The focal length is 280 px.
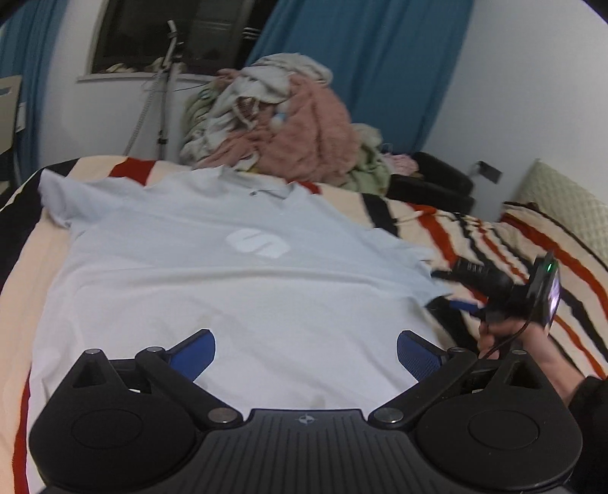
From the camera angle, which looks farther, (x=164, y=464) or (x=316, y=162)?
(x=316, y=162)

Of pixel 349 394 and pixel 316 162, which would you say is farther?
pixel 316 162

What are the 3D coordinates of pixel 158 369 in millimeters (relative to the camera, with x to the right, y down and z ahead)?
(-47, 34, 77)

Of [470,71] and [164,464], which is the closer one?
[164,464]

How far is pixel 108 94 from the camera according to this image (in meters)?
1.133

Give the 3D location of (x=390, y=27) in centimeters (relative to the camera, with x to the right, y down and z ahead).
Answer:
(54.9, -153.0, 131.8)

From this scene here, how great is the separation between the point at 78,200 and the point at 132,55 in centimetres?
156.8

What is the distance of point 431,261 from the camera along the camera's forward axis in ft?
2.059

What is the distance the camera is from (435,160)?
1.759 m

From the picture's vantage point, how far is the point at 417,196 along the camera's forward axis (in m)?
1.336

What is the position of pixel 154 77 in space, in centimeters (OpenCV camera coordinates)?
(-86.1, -104.8, 118.6)

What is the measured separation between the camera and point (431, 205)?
4.578ft

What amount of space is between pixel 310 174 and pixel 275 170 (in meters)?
0.168

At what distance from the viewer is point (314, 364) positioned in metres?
0.298

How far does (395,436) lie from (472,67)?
2.298 m

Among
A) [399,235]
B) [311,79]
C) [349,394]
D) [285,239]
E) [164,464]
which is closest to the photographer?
[164,464]

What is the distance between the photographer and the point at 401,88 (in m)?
1.637

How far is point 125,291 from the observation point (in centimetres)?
28.1

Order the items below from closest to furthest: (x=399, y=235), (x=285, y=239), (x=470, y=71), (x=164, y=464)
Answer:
(x=164, y=464)
(x=285, y=239)
(x=399, y=235)
(x=470, y=71)

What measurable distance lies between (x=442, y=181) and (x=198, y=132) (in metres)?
1.491

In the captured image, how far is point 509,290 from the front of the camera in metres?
0.280

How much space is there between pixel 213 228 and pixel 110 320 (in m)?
0.230

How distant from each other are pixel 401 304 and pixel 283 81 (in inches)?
42.92
